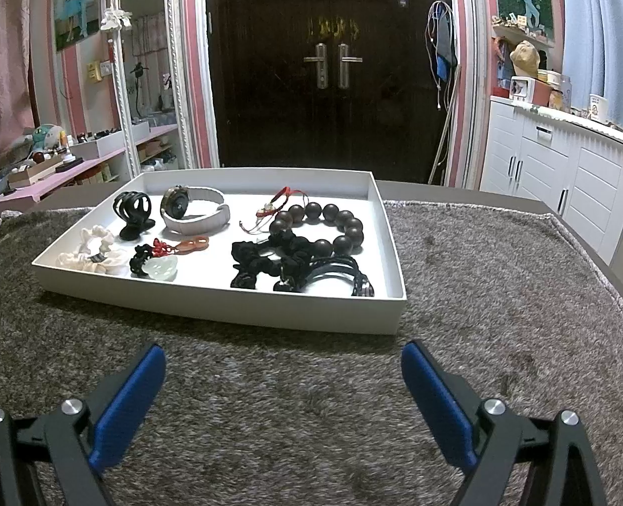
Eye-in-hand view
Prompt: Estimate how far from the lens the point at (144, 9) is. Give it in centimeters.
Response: I'd say 111 cm.

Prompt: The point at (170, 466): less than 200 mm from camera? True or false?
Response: True.

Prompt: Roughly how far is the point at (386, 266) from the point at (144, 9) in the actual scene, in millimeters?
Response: About 1891 mm apart.

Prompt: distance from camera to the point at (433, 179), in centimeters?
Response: About 182 cm.

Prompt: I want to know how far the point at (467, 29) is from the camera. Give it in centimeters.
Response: That's 119 cm.

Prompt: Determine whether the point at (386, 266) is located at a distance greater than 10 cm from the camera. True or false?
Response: True.

